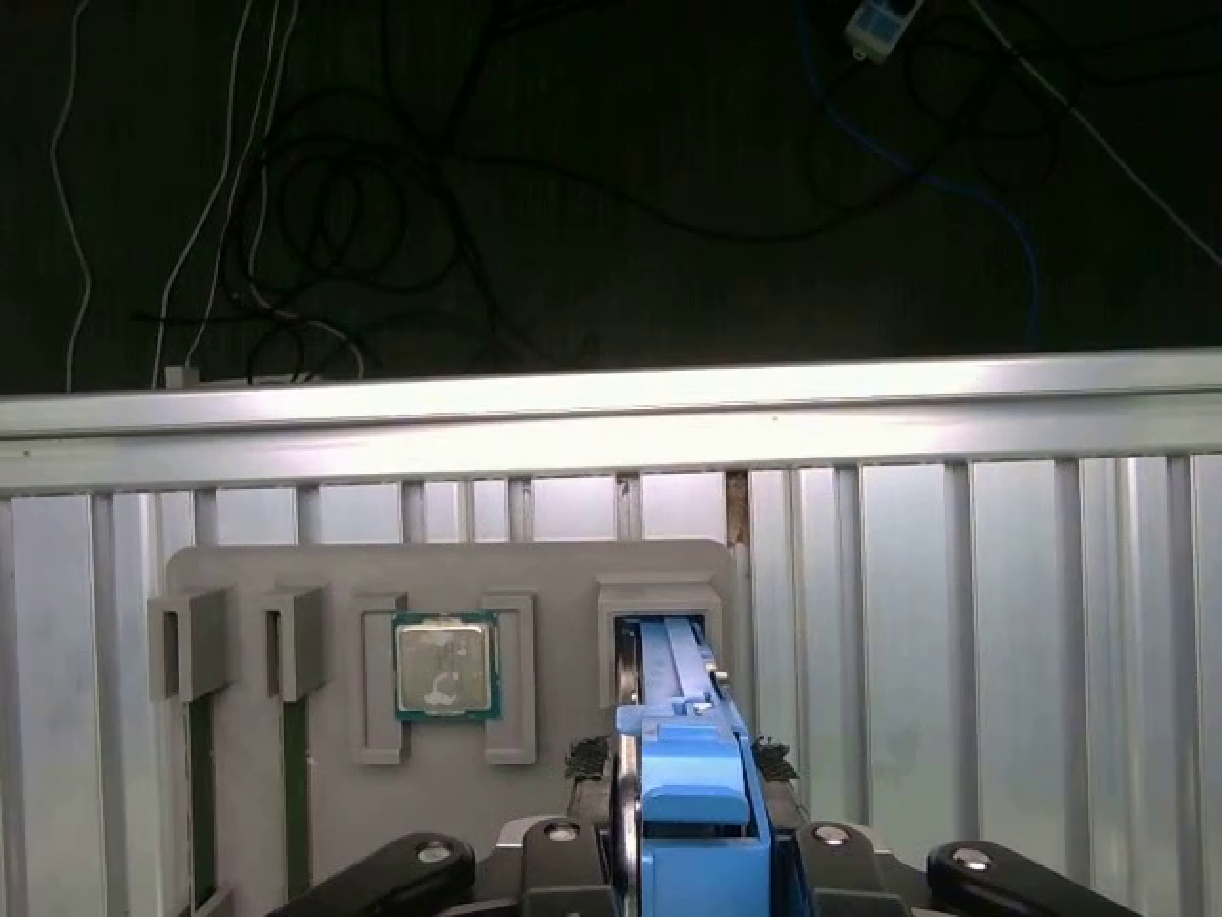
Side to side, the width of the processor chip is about 3.5 cm.
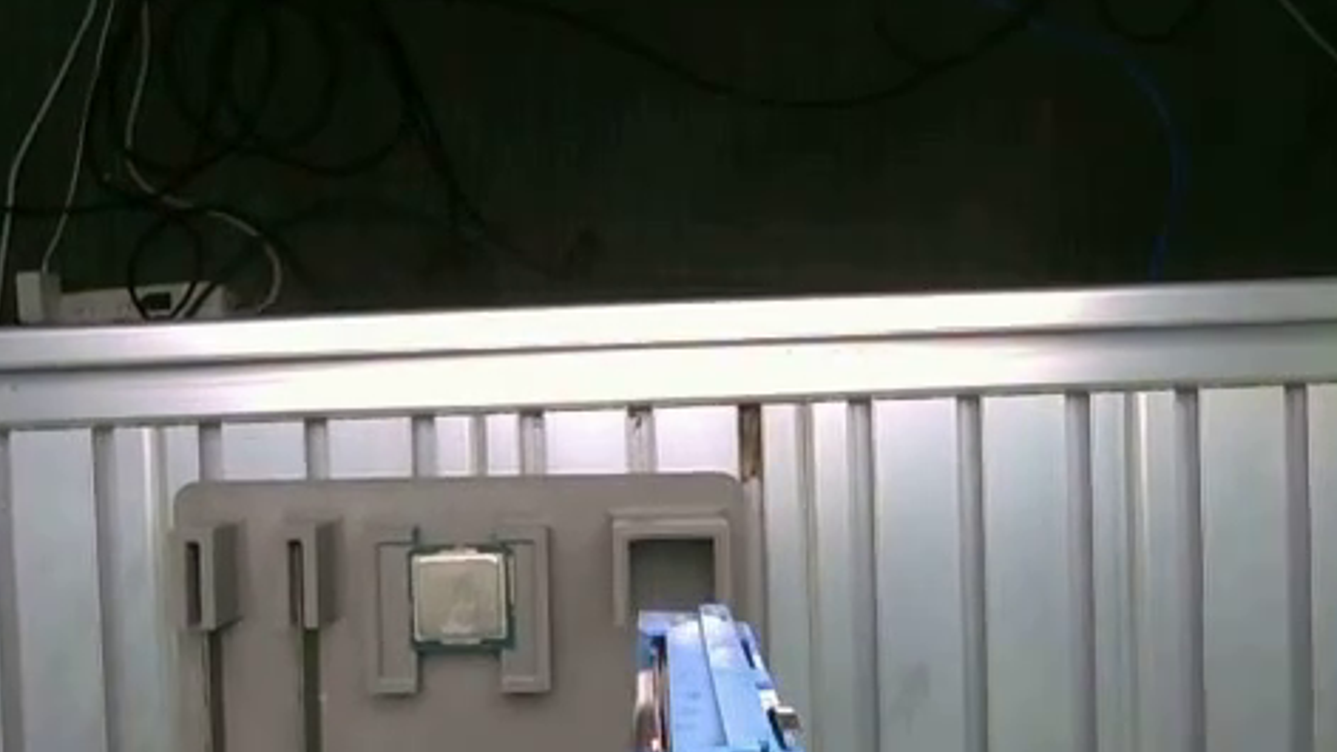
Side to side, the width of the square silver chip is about 3.4 cm.
